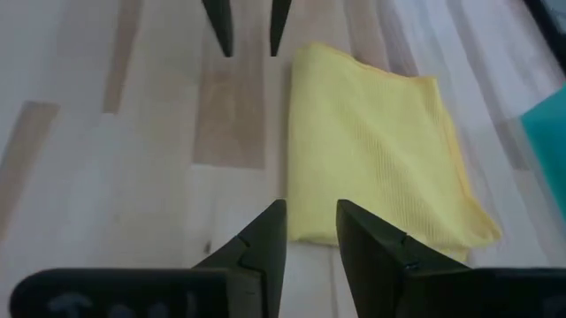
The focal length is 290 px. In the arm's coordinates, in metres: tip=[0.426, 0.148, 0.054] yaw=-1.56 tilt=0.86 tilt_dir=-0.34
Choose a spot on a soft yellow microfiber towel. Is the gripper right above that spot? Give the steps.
Soft yellow microfiber towel: pixel (376, 157)
Where the gripper would land: (255, 239)
Gap right in the image ≈ 0.090 m
Gap up in the image ≈ 0.065 m
Image right, in the arm's axes = (cos(yaw), sin(yaw)) = (cos(-1.56), sin(-1.56)) = (0.011, -1.000)
Image up, in the arm's axes = (-sin(yaw), cos(yaw)) = (1.000, 0.011)
Move = gap right * image right + gap up * image up = 0.090 * (0.011, -1.000) + 0.065 * (1.000, 0.011) = (0.066, -0.089) m
Target = tip + move = (0.426, 0.148) + (0.066, -0.089) = (0.492, 0.059) m
Distance to move = sqrt(0.066^2 + (-0.089)^2) = 0.111 m
Lined up (within 0.02 m)? 0.111 >= 0.02, so no
